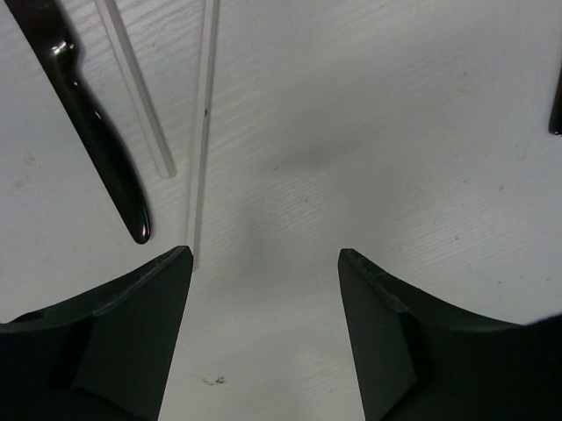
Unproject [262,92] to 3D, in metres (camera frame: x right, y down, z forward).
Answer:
(-0.007, -0.062, 0.171)

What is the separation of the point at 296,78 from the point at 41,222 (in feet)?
0.525

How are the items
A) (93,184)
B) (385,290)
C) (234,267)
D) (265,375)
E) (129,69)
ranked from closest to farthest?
(385,290) → (129,69) → (93,184) → (234,267) → (265,375)

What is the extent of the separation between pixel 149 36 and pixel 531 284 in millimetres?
283

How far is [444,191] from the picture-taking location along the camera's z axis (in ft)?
0.662

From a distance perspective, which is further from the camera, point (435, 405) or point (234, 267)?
point (234, 267)

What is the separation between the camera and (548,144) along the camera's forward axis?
0.194 meters

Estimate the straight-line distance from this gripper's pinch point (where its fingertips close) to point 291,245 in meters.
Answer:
0.061

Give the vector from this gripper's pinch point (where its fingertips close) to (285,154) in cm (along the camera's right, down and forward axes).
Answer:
(1.0, -5.0, 3.6)

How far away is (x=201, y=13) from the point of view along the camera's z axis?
15.4cm

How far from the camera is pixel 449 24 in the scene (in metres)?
0.164

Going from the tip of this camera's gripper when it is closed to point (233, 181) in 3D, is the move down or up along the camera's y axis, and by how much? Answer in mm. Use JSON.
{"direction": "up", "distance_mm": 36}

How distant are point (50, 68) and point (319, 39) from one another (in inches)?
4.95

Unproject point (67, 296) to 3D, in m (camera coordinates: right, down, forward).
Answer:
(-0.131, 0.050, 0.212)

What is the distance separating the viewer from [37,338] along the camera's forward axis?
0.181ft

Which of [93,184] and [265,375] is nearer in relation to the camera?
[93,184]

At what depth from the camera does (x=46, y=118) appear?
0.550 feet

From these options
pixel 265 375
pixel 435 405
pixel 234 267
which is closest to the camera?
pixel 435 405

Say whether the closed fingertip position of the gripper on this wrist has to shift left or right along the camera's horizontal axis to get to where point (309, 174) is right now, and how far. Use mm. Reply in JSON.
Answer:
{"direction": "right", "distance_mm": 23}

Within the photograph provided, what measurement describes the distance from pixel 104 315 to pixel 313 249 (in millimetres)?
149

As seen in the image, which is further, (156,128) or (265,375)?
(265,375)

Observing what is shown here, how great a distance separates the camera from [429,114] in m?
0.182

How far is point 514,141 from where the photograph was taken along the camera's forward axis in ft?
0.630

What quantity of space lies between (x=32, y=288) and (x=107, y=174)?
0.096 meters

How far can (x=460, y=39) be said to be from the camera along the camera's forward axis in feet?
0.548

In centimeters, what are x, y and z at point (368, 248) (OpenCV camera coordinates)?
(5.7, 2.0, 21.5)
